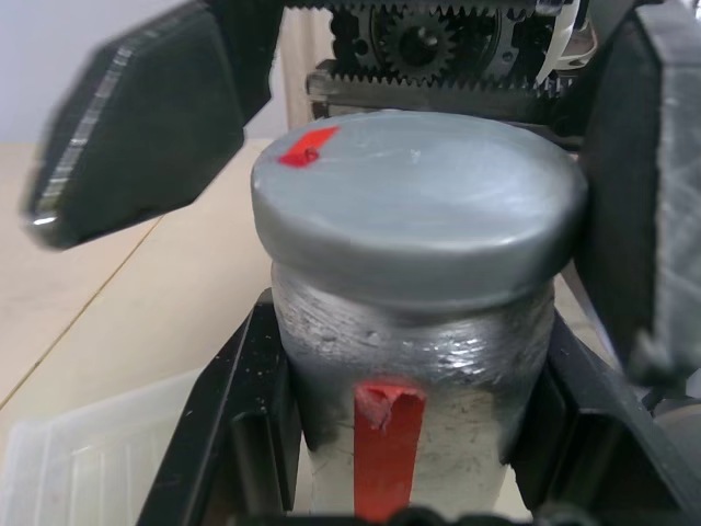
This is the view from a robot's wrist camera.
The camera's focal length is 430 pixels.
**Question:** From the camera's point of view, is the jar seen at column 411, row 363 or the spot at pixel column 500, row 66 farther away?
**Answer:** The spot at pixel column 500, row 66.

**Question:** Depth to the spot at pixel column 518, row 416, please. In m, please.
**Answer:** About 0.068 meters.

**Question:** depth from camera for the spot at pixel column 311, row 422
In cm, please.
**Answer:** About 7.1 centimeters.

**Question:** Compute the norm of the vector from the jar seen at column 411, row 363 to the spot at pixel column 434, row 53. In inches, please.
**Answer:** About 2.9 inches.

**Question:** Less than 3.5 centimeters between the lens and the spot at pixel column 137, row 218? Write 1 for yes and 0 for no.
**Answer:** 0

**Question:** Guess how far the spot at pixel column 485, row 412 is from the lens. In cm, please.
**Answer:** About 6.3 centimeters.

